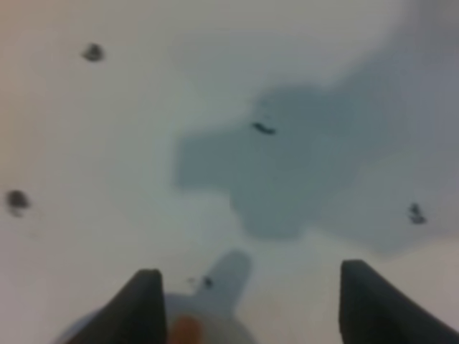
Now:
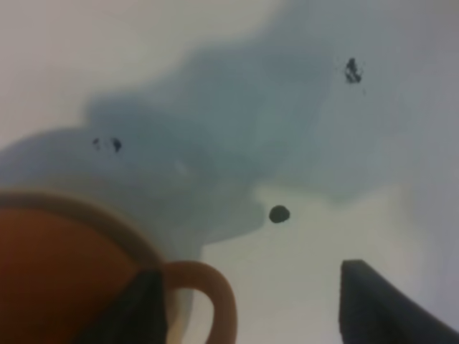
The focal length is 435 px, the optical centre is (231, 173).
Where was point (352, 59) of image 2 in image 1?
[415, 204]
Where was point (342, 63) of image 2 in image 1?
[405, 208]
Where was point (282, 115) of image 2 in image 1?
[355, 254]
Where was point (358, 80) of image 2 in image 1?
[422, 221]
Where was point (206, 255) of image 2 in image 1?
out of view
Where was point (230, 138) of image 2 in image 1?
[308, 276]
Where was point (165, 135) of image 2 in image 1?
[251, 275]
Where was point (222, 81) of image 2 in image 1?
[298, 227]
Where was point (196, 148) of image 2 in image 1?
[278, 286]
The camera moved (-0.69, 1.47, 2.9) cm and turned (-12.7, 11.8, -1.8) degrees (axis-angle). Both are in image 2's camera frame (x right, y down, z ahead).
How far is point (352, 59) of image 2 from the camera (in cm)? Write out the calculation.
Match in image 1: (415, 204)
Lens distortion: small
With the camera's turn undone = (415, 204) rotated by (12.7, -11.8, 1.8) degrees = (318, 112)
Parallax in y = 112 - 59 = 53 px
Pixels from centre = 112 - 173 = -61 px
Depth = (focal length * move down - pixels from centre * move ahead) / parallax = (435 * 1.47 - (-61) * 2.9) / 53 = (639.45 - (-176.9)) / 53 = 816.35 / 53 = 15.4 cm
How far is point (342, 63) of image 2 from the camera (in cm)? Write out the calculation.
Match in image 1: (405, 208)
Lens distortion: small
With the camera's turn undone = (405, 208) rotated by (12.7, -11.8, 1.8) degrees = (308, 115)
Parallax in y = 115 - 63 = 52 px
Pixels from centre = 115 - 173 = -58 px
Depth = (focal length * move down - pixels from centre * move ahead) / parallax = (435 * 1.47 - (-58) * 2.9) / 52 = (639.45 - (-168.2)) / 52 = 807.65 / 52 = 15.5 cm
